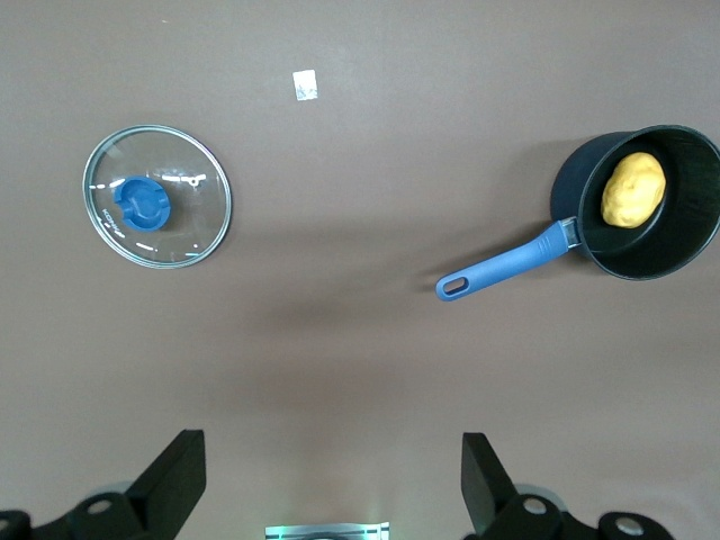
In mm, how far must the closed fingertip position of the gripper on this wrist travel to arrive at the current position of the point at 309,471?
550

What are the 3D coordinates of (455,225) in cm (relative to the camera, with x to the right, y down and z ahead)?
(11.6, -6.2, 55.1)

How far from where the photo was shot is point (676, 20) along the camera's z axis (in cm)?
49.1

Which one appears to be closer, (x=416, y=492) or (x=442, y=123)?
(x=442, y=123)

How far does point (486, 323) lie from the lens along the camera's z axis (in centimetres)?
59.5

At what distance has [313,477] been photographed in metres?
0.659

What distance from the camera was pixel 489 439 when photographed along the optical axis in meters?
0.653

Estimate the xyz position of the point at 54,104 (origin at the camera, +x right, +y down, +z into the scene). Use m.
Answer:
(-0.347, -0.192, 0.486)

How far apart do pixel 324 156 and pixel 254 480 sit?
0.488 meters

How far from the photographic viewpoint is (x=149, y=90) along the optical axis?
486 millimetres

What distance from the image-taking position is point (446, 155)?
1.720 feet

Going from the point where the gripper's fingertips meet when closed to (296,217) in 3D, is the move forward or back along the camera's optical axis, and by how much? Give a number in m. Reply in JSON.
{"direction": "forward", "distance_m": 0.374}

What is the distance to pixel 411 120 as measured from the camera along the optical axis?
51.1 centimetres

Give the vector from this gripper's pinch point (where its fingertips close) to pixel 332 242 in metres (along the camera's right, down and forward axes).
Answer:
(-0.029, -0.103, 0.386)

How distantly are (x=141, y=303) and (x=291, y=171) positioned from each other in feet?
0.857

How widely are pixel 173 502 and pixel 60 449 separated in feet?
2.147

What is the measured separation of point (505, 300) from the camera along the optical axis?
586 millimetres

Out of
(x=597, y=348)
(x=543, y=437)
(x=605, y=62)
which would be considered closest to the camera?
(x=605, y=62)

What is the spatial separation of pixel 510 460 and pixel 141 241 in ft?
2.011

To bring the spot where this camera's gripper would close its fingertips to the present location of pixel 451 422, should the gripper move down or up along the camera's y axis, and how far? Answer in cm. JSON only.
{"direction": "down", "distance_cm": 15.5}

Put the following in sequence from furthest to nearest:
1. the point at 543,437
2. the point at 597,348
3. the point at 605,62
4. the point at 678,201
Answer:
the point at 543,437
the point at 597,348
the point at 678,201
the point at 605,62

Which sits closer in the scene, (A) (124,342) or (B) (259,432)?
(A) (124,342)

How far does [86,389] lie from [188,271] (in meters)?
0.232

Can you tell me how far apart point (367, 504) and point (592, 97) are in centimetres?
65.2

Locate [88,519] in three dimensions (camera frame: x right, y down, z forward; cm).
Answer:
(-6.3, 5.6, 9.9)

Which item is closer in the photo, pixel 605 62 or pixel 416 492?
pixel 605 62

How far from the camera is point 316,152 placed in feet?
1.693
